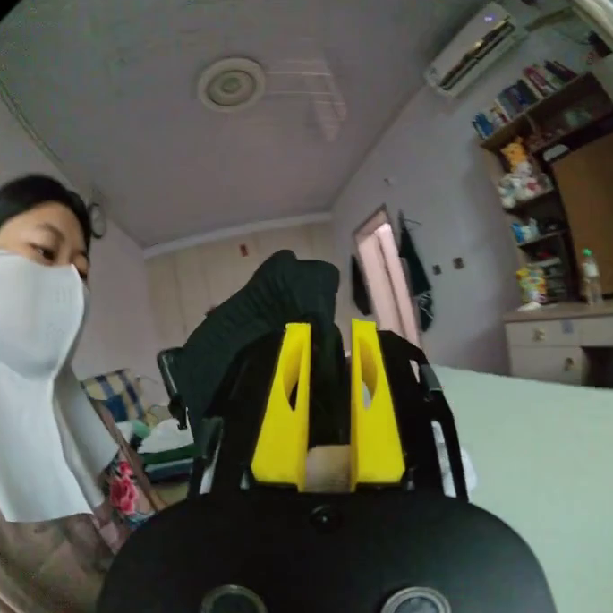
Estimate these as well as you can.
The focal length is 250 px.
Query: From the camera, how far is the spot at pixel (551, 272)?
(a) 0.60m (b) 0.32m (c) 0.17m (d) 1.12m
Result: (d) 1.12m
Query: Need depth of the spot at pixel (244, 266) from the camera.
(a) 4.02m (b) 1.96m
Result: (a) 4.02m
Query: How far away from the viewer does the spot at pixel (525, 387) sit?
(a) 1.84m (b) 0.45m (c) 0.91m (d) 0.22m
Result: (b) 0.45m
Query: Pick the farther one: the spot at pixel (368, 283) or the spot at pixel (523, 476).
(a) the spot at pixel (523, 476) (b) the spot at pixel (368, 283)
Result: (b) the spot at pixel (368, 283)
